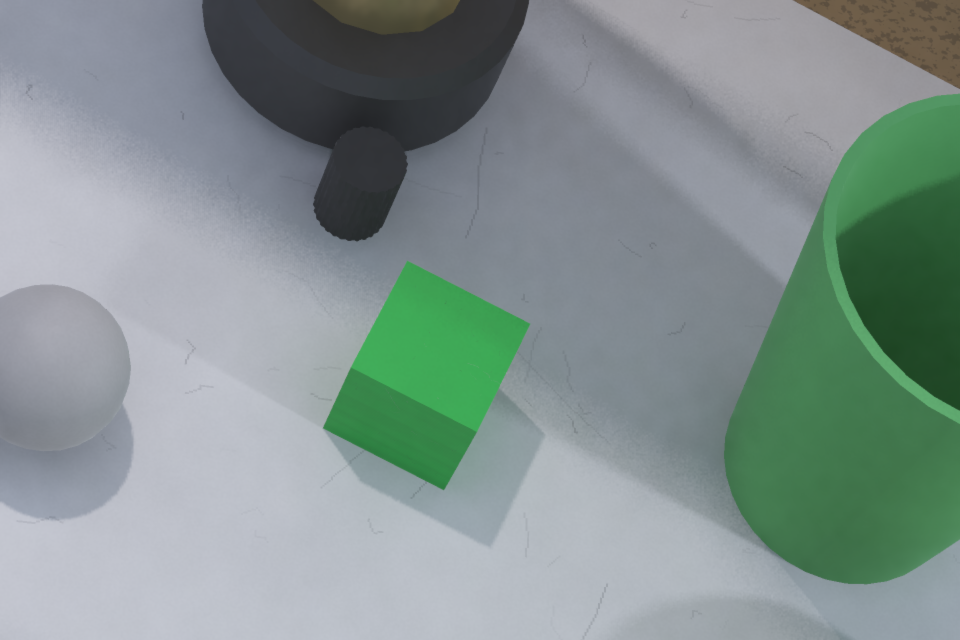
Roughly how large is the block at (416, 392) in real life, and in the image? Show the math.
Real size ≈ 4.7 cm
Endpoints: (383, 458), (468, 292)
Size in pixels = √((468 − 383)² + (458 − 292)²) = 186 px
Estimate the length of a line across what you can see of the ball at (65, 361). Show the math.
Real size ≈ 3.8 cm
Endpoints: (65, 286), (65, 448)
Size in pixels = 448 − 286 = 162 px
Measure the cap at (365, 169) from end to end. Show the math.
Real size ≈ 3.1 cm
Endpoints: (337, 236), (382, 131)
Size in pixels = √((382 − 337)² + (236 − 131)²) = 114 px
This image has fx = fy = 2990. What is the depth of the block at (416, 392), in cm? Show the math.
Distance from the camera = focal length × real size / size in pixels = 2990 × 4.7 / 186 = 75.6 cm
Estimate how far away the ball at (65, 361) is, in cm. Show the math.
Distance from the camera = focal length × real size / size in pixels = 2990 × 3.8 / 162 = 70.1 cm
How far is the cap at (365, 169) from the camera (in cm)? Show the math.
Distance from the camera = focal length × real size / size in pixels = 2990 × 3.1 / 114 = 81.3 cm
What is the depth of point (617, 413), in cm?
76.8
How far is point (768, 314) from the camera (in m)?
0.793
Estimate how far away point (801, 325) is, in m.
0.691
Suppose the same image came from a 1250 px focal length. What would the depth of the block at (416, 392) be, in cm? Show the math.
Distance from the camera = focal length × real size / size in pixels = 1250 × 4.7 / 186 = 31.6 cm
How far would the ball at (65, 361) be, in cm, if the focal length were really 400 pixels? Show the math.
Distance from the camera = focal length × real size / size in pixels = 400 × 3.8 / 162 = 9.4 cm
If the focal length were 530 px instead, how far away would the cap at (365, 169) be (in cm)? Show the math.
Distance from the camera = focal length × real size / size in pixels = 530 × 3.1 / 114 = 14.4 cm
